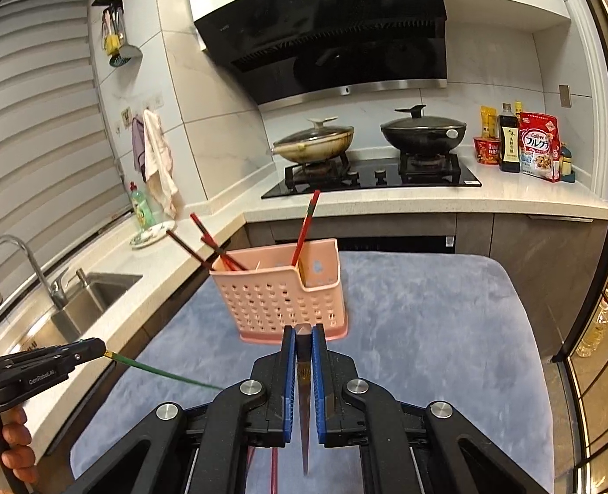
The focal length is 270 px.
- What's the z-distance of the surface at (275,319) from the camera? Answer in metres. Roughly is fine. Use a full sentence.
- From where the picture was taken, the surface at (275,319) is about 0.40 metres away.
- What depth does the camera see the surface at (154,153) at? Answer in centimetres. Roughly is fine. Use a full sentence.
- The distance between the lens and the surface at (154,153) is 85 centimetres.
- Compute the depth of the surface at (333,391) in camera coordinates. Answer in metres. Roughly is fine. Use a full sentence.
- The z-distance from the camera to the surface at (333,391) is 0.07 metres.
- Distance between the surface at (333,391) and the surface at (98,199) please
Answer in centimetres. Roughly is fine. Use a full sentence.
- The vector from the surface at (333,391) to the surface at (98,199) has a length of 124 centimetres.
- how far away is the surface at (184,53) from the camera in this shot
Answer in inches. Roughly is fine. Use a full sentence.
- The depth of the surface at (184,53) is 29 inches.
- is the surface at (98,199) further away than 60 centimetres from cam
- Yes.
